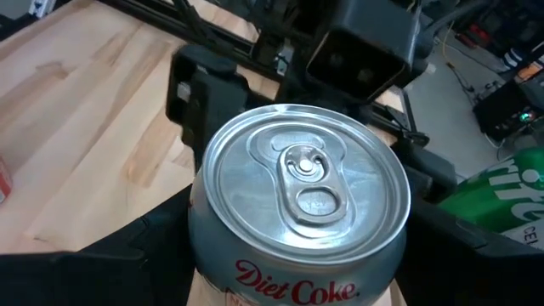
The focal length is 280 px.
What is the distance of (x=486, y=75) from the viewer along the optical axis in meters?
3.92

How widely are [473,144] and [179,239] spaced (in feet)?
10.52

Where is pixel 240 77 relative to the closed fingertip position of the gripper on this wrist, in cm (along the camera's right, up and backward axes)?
(-2.7, 5.9, -4.5)

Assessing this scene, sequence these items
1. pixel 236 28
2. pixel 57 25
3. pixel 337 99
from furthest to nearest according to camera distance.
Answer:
pixel 236 28, pixel 57 25, pixel 337 99

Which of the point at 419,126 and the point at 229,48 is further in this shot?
the point at 419,126

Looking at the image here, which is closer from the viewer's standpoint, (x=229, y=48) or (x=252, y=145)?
(x=252, y=145)

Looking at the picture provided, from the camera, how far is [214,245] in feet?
0.22

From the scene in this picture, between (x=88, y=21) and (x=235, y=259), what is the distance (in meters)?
0.58

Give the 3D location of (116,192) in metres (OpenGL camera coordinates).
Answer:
(-0.186, -0.051, -0.332)

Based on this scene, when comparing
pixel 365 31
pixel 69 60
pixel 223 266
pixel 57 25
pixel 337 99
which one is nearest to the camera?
pixel 223 266

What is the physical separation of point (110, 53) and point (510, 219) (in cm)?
57.2

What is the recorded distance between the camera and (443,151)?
7.556ft

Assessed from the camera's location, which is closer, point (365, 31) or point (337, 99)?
point (365, 31)

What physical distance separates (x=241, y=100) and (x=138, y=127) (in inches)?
12.09

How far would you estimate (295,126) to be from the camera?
3.15 inches

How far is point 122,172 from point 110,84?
0.521 feet

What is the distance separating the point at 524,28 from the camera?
380.5 cm

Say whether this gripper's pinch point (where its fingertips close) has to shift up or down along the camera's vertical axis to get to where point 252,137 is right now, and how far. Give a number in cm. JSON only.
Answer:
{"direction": "up", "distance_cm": 2.2}

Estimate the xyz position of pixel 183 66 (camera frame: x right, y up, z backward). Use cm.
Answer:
(-4.8, 4.6, -15.2)

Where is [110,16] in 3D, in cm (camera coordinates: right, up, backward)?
(-29.8, 24.9, -50.8)

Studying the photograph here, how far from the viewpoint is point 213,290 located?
0.07 m

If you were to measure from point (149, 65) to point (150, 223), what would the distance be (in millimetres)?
472

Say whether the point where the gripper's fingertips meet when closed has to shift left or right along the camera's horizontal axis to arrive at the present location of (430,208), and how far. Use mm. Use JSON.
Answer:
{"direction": "right", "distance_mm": 37}

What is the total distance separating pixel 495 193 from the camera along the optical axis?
24.9cm

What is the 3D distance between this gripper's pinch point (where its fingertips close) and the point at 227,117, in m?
0.06

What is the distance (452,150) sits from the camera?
2.40 metres

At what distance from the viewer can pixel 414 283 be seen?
0.261 feet
